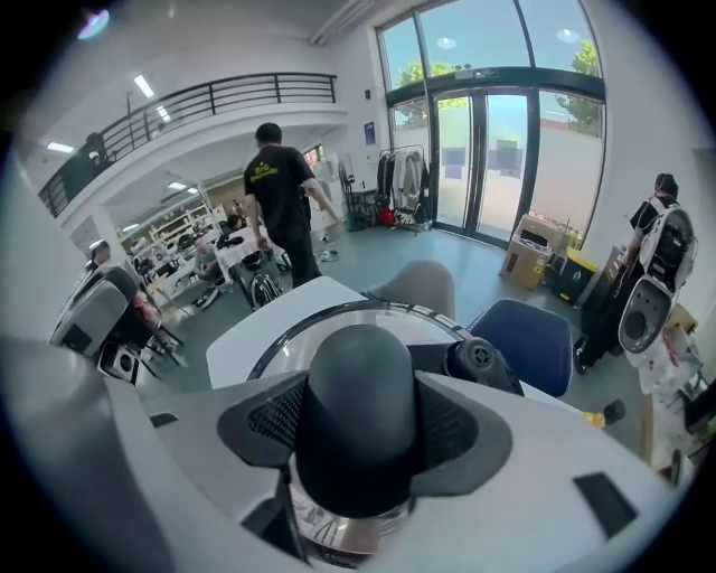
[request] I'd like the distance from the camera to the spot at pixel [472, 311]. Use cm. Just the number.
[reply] 175.2
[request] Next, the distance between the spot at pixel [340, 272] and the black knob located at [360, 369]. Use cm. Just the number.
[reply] 260.2
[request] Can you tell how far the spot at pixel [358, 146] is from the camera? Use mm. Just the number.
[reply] 3801
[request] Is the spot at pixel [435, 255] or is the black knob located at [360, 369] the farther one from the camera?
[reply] spot at pixel [435, 255]
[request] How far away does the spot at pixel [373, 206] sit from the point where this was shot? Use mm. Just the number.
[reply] 4269
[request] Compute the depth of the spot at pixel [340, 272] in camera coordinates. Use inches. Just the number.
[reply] 104.9
